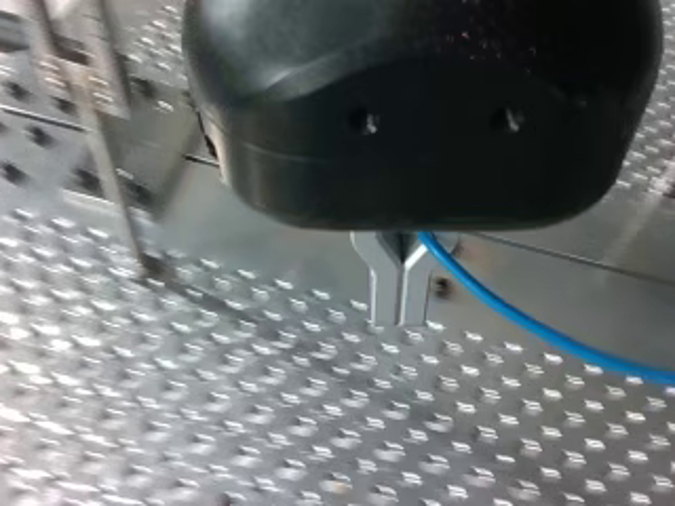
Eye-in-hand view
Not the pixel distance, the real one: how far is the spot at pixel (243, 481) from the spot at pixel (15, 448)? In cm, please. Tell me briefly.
9.6 cm
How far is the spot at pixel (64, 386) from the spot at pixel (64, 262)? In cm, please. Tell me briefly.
6.9 cm or so.
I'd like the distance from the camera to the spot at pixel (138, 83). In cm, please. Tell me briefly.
It's roughly 40.4 cm from the lens.
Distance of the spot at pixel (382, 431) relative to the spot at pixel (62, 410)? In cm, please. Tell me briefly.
They're about 14.1 cm apart.
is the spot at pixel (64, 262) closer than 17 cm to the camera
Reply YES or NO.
NO.
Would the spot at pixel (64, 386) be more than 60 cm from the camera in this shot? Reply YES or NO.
NO.
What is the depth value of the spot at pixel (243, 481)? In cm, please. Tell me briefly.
Looks like 26.8 cm.
